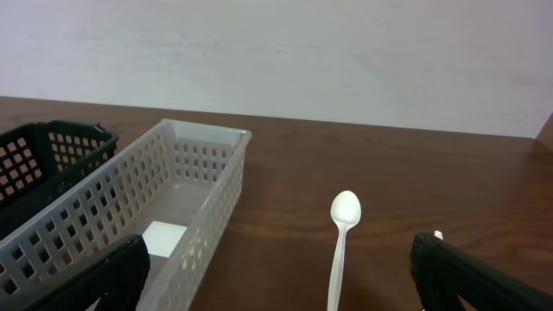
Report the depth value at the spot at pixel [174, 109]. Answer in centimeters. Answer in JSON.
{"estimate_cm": 63.1}
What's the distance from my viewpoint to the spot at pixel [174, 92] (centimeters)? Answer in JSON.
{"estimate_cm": 61.0}
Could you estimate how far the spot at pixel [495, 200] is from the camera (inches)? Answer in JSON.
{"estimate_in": 16.4}
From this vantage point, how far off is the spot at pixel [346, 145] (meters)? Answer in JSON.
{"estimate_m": 0.537}
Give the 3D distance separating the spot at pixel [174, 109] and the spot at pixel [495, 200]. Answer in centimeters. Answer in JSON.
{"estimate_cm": 61.9}
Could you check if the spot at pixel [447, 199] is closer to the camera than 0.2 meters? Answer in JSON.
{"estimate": false}
